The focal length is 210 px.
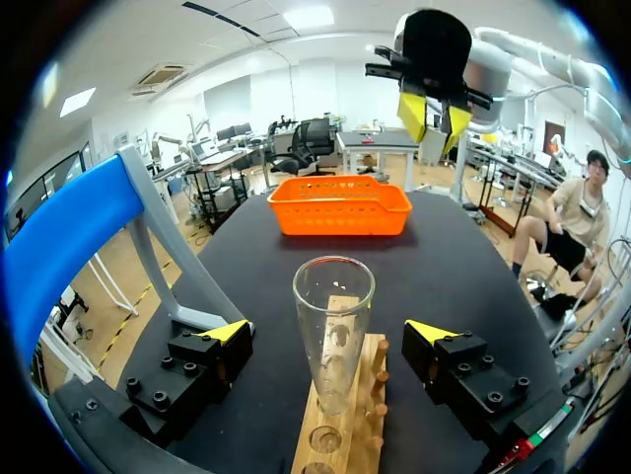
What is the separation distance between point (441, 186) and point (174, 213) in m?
3.98

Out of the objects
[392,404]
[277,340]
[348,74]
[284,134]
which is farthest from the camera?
[348,74]

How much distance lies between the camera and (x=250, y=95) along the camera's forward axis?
412.1 cm

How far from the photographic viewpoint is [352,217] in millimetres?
409

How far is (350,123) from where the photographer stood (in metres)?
4.37

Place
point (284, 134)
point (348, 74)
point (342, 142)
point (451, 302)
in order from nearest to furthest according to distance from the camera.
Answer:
point (451, 302), point (342, 142), point (284, 134), point (348, 74)

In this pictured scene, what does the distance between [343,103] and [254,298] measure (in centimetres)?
514.6

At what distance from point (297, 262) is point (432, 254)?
0.857 feet

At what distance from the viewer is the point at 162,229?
0.16 metres

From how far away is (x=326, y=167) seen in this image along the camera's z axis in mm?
3667

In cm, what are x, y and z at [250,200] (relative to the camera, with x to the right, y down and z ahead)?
(-24.6, -15.1, 64.7)

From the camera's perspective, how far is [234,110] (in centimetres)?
436.1

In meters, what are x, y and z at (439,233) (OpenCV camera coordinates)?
(0.259, -0.031, 0.428)

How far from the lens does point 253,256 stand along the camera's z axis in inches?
16.04

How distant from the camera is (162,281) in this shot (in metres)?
0.23

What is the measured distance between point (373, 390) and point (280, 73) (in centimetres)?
576.8

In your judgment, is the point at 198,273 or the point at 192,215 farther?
the point at 192,215

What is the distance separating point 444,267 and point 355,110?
16.572 feet

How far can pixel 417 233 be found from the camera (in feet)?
1.43

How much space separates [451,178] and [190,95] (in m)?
6.71

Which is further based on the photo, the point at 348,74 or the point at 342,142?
the point at 348,74

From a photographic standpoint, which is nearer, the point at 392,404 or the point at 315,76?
the point at 392,404

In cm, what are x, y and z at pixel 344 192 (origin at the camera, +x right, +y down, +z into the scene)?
(4.8, -13.9, 51.6)
